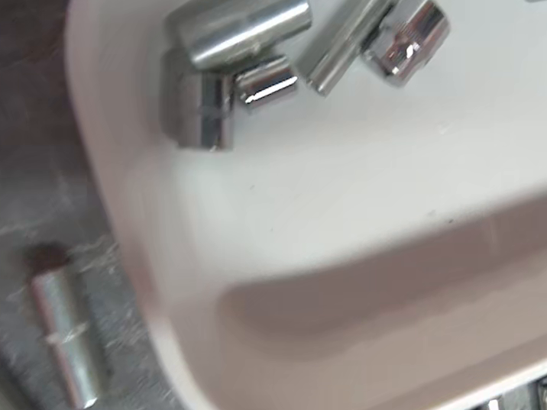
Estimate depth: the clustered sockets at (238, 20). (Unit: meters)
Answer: 0.192 meters.
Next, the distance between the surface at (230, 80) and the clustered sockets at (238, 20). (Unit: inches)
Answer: 0.8 inches.
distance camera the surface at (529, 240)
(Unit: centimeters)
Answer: 22.0 centimeters.
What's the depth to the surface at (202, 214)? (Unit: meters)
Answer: 0.212 meters.
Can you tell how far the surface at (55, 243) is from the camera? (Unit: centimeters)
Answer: 21.4 centimeters.
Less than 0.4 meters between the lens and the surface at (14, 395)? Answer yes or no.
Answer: Yes.
